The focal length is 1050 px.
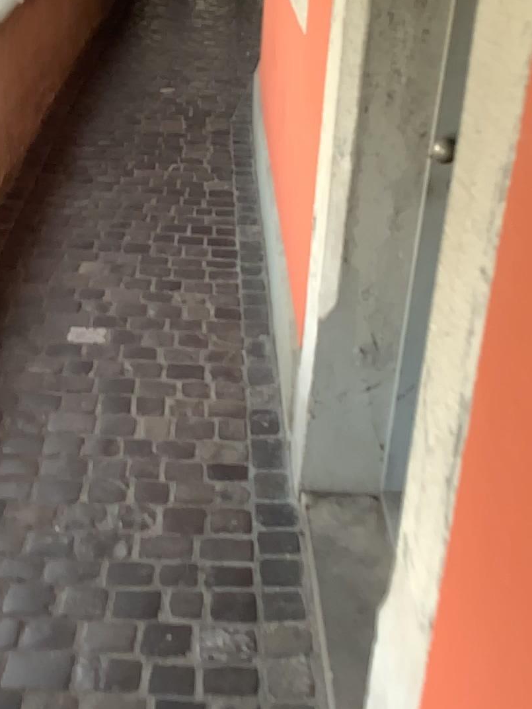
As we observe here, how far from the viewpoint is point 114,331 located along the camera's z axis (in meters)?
3.05

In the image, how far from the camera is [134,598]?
2.10m

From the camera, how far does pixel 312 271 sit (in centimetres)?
245

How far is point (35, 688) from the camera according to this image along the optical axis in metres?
1.88

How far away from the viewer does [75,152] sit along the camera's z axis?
14.6 ft

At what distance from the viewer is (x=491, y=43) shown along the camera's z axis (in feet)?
3.16

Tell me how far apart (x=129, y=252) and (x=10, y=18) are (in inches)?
45.6

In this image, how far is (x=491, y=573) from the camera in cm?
91

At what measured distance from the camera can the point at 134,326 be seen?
3.08 meters

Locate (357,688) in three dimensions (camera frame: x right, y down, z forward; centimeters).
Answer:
(16, 60, 189)

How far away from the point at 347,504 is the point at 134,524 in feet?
1.56

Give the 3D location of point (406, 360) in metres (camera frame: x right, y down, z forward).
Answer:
(0.29, 0.01, 2.20)

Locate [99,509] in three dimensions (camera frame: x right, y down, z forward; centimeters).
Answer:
(-37, 34, 233)

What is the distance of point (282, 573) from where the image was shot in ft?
7.19

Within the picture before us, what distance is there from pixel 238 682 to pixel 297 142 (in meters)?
1.58
